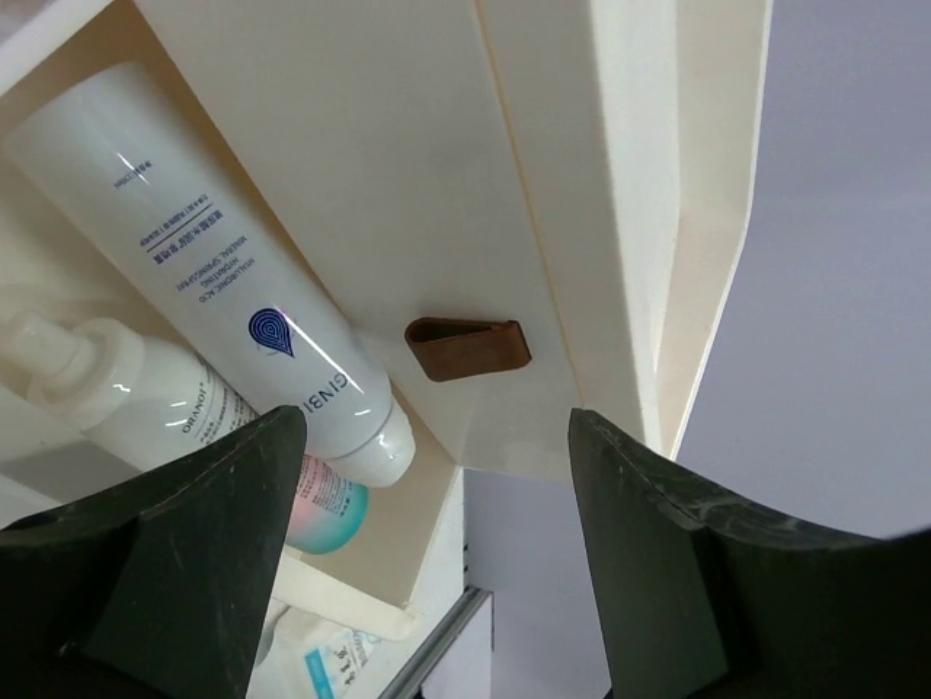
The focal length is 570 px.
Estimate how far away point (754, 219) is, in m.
0.560
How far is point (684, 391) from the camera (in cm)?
28.3
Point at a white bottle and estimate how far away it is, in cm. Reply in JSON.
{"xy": [160, 217], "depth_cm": 15.3}
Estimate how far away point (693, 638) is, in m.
0.070
